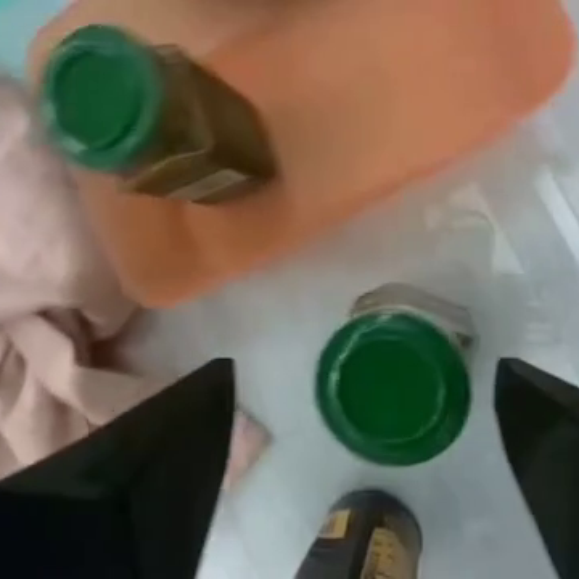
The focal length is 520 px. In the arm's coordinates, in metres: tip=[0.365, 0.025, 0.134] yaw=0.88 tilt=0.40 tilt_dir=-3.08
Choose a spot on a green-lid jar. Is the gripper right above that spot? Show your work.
Green-lid jar: at (393, 386)
Going straight down, the gripper lands at: (396, 358)
Error right in the picture ≈ -0.001 m
Error up in the picture ≈ -0.008 m
Picture right, in the arm's axes = (cos(yaw), sin(yaw)) = (cos(0.88), sin(0.88)) = (0.637, 0.771)
Picture up, in the arm's axes = (-sin(yaw), cos(yaw)) = (-0.771, 0.637)
Move = error right · picture right + error up · picture up = -0.001 · (0.637, 0.771) + (-0.008) · (-0.771, 0.637) = (0.006, -0.006) m
New position = tip + move = (0.365, 0.025) + (0.006, -0.006) = (0.371, 0.019) m
Distance to move = √(0.006² + (-0.006)²) = 0.008 m
Lined up (within 0.02 m)? 0.008 < 0.02, so yes
